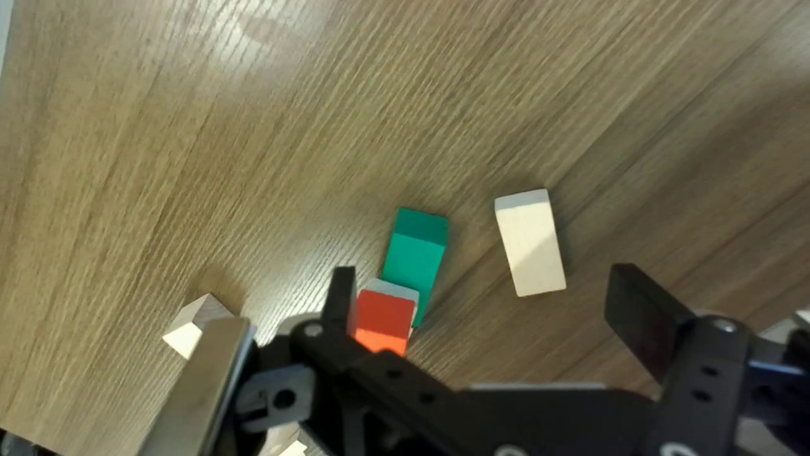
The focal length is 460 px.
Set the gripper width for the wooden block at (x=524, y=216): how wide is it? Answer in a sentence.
Edge to edge, the wooden block at (x=524, y=216) spans 0.028 m.
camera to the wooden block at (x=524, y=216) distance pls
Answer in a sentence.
The picture puts the wooden block at (x=524, y=216) at a depth of 0.248 m.
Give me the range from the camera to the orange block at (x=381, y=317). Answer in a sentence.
Seen from the camera, the orange block at (x=381, y=317) lies at a depth of 0.233 m.
